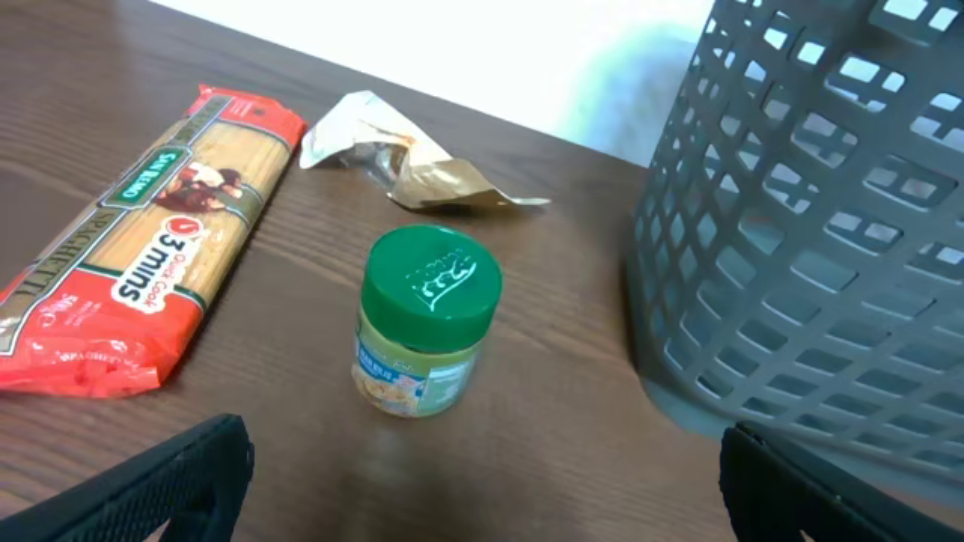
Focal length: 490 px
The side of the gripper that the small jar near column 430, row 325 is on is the left.
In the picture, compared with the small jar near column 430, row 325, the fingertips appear lower.
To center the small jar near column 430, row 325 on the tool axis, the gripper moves 0.023 m left and 0.042 m down.
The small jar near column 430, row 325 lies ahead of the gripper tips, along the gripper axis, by 0.109 m.
